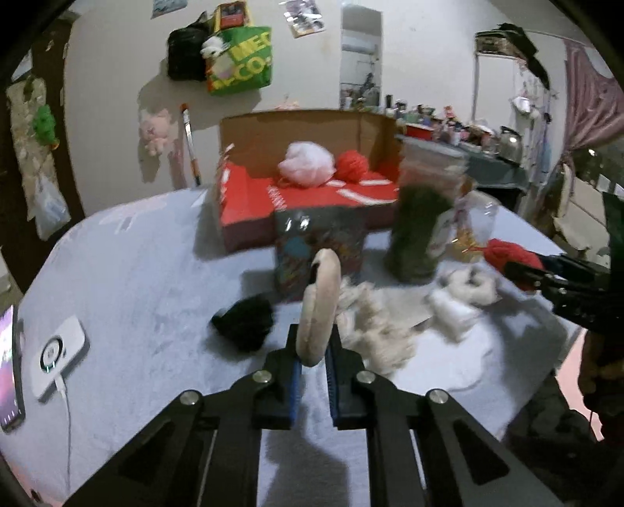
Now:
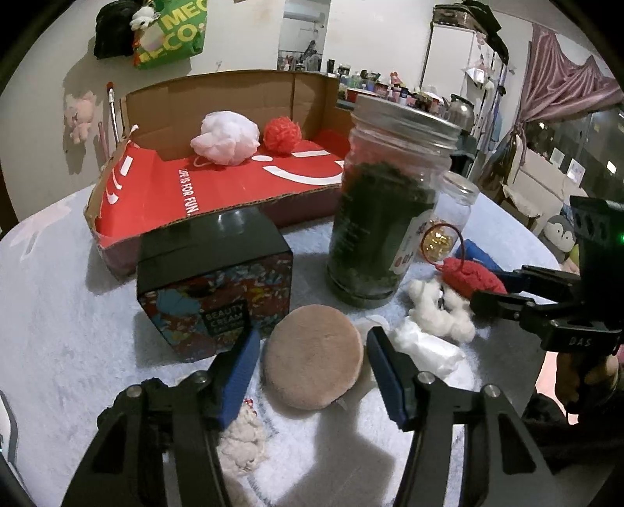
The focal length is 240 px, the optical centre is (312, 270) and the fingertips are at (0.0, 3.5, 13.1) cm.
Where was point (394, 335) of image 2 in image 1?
[428, 295]
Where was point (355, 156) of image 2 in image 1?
[403, 180]
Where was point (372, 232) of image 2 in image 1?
[413, 228]
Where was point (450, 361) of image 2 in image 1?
[467, 317]
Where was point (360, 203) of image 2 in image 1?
[407, 208]
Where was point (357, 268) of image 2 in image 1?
[406, 252]
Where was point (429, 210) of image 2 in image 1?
[450, 210]
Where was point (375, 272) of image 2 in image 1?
[417, 255]
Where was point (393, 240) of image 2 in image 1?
[427, 232]
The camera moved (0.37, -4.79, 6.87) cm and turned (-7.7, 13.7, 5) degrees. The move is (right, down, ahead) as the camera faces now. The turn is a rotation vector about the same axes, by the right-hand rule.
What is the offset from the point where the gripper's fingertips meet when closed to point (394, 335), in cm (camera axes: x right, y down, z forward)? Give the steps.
In image 1: (428, 295)
Lens distortion: small
Without the rotation = (428, 295) rotated by (7.7, -13.7, -5) degrees = (363, 255)
Parallax in y = 255 - 335 = -80 px
Pixels from centre = 255 - 270 = -15 px
Depth = (focal length × move down - pixels from centre × move ahead) / parallax = (240 × (-4.79) - (-15) × 6.87) / (-80) = (-1149.6 - (-103.05)) / (-80) = -1046.55 / (-80) = 13.1 cm
Right of the camera ≈ 4.8 cm
Down from the camera ≈ 3.8 cm
Offset = (right, down, depth) - fingertips = (4.8, 3.8, 13.1) - (0.0, 3.5, 13.1) = (4.8, 0.3, 0.0) cm
If I closed now, would that point be between the fingertips? maybe
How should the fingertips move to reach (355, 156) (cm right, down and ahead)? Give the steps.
In image 1: (403, 180)
Lens distortion: too large to triangulate
Depth by eye ≈ 11.2 cm
Right of the camera ≈ 2.2 cm
Down from the camera ≈ -5.8 cm
Offset = (right, down, depth) - fingertips = (2.2, -5.8, 11.2) - (0.0, 3.5, 13.1) = (2.2, -9.3, -1.9) cm
If I closed now, would that point be between the fingertips? no
